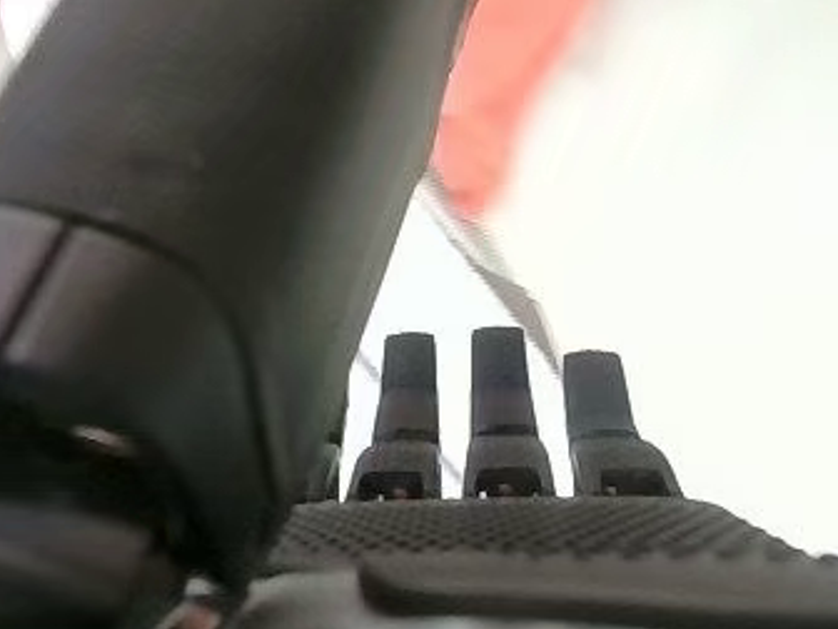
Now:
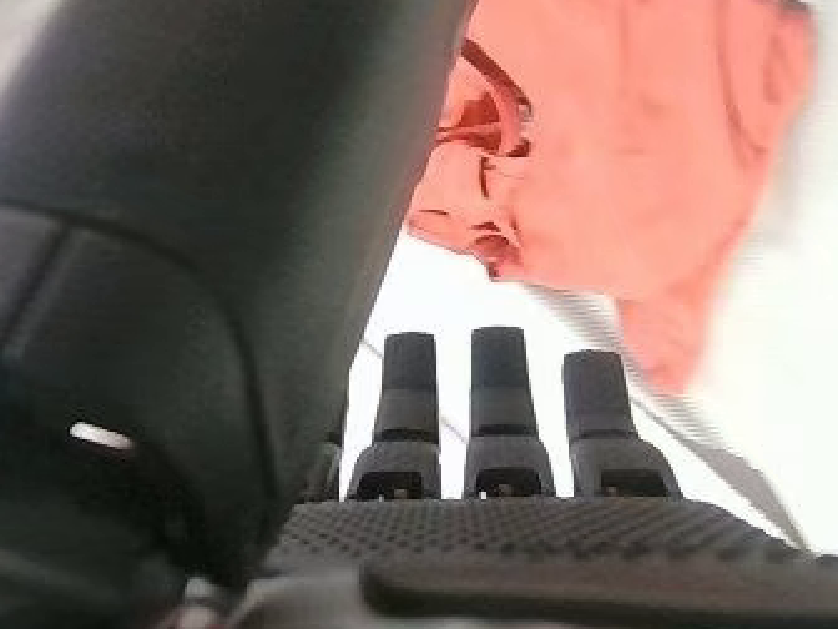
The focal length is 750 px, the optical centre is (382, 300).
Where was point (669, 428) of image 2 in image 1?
[463, 262]
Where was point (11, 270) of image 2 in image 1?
on the gripper
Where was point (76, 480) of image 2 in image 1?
on the gripper
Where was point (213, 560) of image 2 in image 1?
on the gripper
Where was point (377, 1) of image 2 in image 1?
on the gripper
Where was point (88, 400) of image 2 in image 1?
on the gripper
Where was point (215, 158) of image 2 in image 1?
on the gripper
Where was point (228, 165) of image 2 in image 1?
on the gripper
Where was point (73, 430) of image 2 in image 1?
on the gripper
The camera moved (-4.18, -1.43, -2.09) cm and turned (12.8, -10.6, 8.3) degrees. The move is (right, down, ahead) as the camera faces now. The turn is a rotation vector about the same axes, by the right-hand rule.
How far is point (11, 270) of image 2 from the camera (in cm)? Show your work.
Same point in image 1: it moves with the camera, so can't triangulate
Estimated depth ≈ 4.9 cm
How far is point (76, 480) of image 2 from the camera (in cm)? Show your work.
Same point in image 1: it moves with the camera, so can't triangulate
Estimated depth ≈ 5.1 cm
